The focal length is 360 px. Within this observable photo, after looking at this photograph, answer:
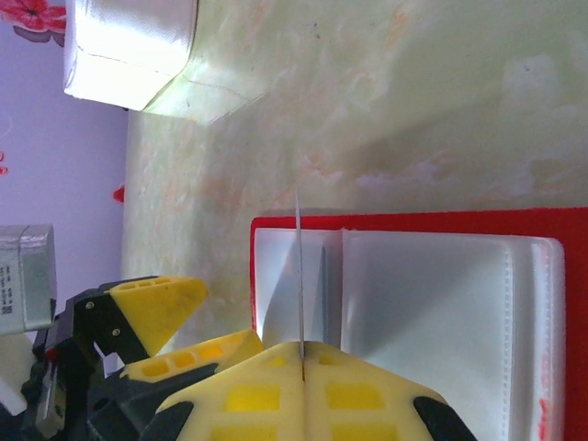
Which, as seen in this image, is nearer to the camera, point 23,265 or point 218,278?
point 23,265

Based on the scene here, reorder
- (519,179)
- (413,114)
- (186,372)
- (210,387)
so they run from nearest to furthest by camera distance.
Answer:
(210,387) → (519,179) → (413,114) → (186,372)

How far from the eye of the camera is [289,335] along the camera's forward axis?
0.163m

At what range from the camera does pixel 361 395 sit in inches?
2.74

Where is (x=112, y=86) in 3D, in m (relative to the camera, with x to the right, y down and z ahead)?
(-0.206, -0.150, 0.396)

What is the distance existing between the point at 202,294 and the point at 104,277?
0.466 metres

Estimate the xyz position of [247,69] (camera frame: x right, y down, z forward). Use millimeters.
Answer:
(-32, -98, 230)

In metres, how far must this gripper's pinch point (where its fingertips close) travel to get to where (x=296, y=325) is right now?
0.066

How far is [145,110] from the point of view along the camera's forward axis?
473mm

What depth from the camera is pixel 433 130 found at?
116 mm

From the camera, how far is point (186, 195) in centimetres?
31.6

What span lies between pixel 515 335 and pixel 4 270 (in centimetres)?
18.3

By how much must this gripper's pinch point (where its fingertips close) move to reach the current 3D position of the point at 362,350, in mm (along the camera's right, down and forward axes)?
(22, 10, 35)

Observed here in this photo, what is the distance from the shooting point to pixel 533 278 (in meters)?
0.085

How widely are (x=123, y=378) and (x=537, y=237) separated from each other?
0.494 feet

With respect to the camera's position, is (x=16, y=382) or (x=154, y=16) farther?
(x=154, y=16)

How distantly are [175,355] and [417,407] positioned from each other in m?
0.122

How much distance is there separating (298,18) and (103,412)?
0.197 metres

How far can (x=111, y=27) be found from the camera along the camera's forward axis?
0.291 metres

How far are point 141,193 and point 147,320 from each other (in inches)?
10.56

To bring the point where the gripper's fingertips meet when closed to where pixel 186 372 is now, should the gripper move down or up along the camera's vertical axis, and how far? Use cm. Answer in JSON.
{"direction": "down", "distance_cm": 2.5}

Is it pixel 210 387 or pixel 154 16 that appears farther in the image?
pixel 154 16

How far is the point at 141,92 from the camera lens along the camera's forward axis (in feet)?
1.344

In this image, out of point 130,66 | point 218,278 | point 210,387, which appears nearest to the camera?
point 210,387

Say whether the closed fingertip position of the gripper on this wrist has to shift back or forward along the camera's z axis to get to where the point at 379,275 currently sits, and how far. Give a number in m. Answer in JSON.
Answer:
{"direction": "forward", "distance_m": 0.030}

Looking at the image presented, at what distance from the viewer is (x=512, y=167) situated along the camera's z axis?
9.6cm

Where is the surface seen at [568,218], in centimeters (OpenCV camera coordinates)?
(6.4, -0.1, 8.3)
